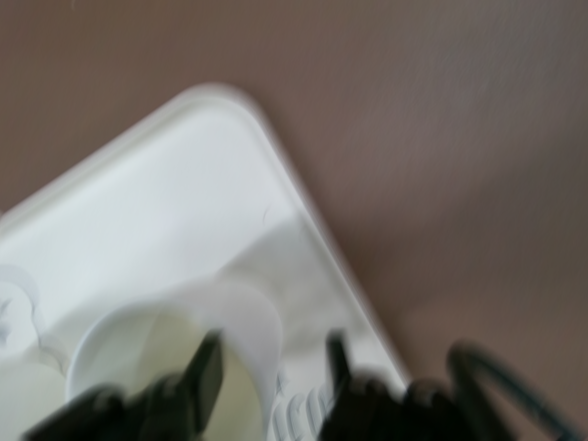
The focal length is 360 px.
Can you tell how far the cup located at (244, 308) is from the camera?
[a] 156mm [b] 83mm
[a]
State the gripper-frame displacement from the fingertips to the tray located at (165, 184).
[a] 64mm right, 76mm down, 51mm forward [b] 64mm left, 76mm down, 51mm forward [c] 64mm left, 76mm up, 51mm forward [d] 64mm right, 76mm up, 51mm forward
[c]
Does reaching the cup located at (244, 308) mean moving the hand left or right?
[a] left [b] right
[a]
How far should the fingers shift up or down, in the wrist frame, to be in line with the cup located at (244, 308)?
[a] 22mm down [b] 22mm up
[b]
